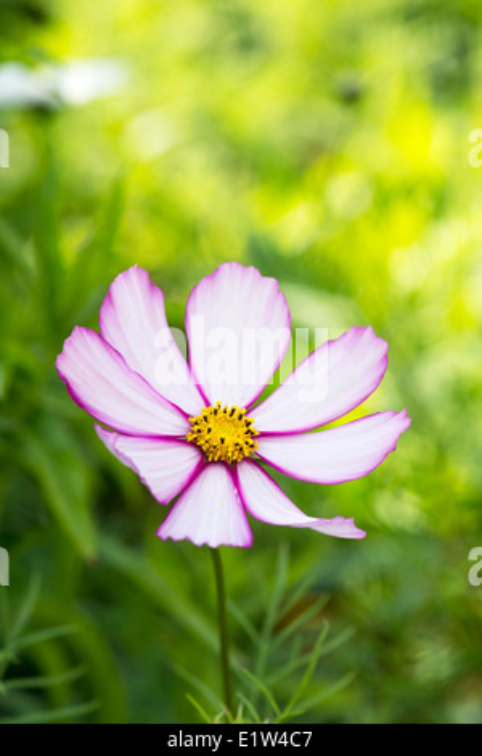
[request] How much is the width of the cosmos flower?
A) 0.07 m B) 0.03 m
[reply] A
[request] How long is the pink and white petal @ (336, 449), as best you can tell?
[reply] 0.03 m.
[request] In this picture, how far from the camera is the flower disc florets?
A) 0.17 m B) 0.26 m C) 0.11 m
[reply] B
[request] the depth at the cosmos flower?
A) 0.19 m B) 0.27 m C) 0.38 m D) 0.14 m
[reply] B
